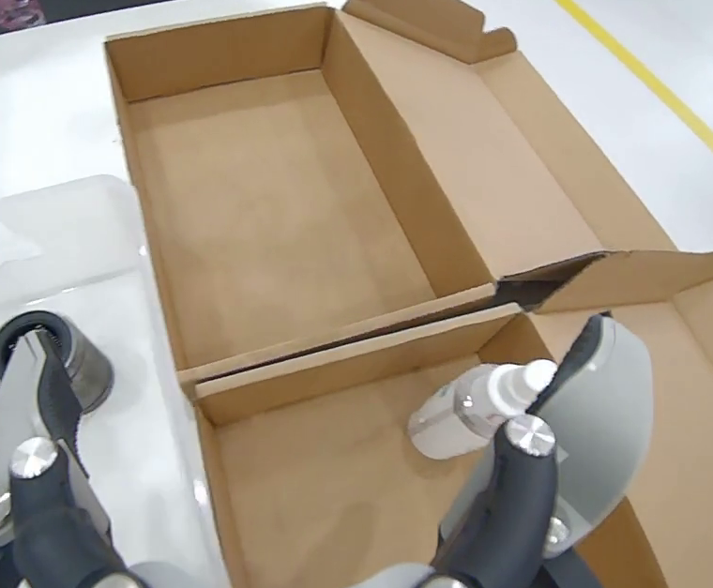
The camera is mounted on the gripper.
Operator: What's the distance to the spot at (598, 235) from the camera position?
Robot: 454 mm
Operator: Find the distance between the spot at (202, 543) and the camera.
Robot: 265 mm
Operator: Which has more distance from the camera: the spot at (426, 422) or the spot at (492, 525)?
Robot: the spot at (426, 422)
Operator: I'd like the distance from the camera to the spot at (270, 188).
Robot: 393 mm
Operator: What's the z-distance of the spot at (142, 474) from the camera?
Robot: 276 mm
